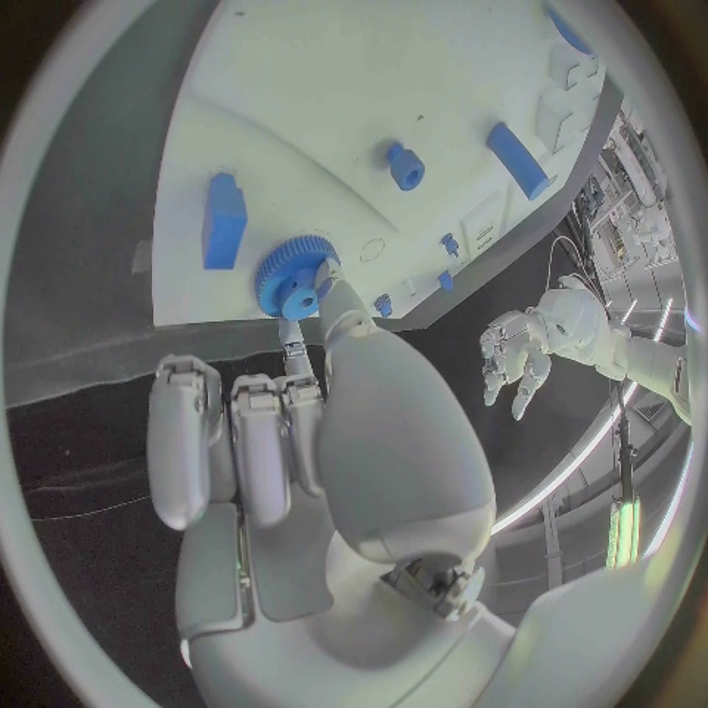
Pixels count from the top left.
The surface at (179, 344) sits 133 mm from the camera.
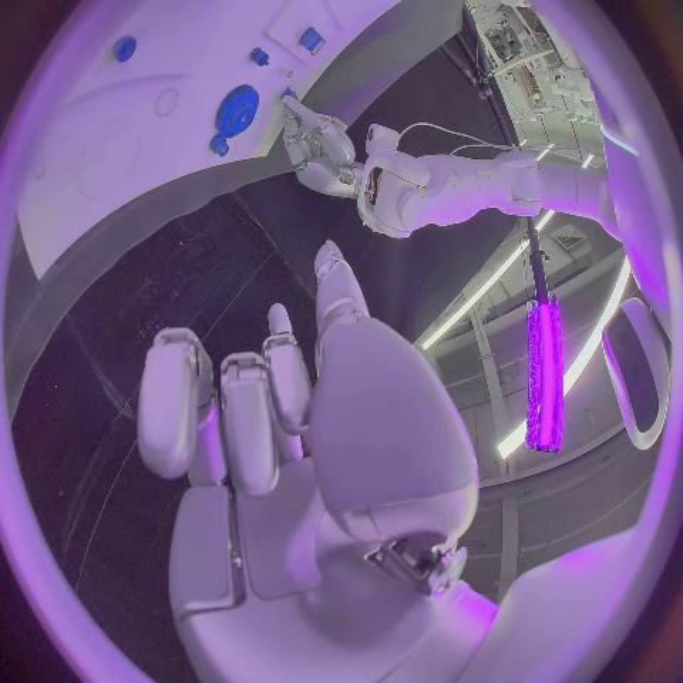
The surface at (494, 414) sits 1623 mm from the camera.
